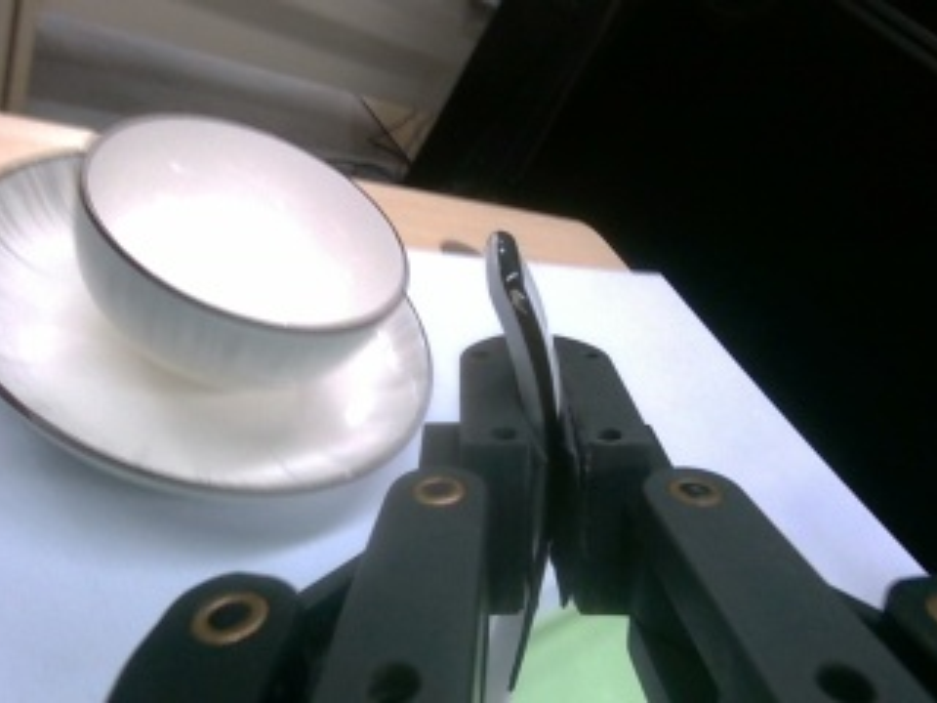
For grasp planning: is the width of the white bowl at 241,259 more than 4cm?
Yes
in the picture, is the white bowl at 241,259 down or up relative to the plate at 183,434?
up
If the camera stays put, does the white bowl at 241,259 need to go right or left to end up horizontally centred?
right
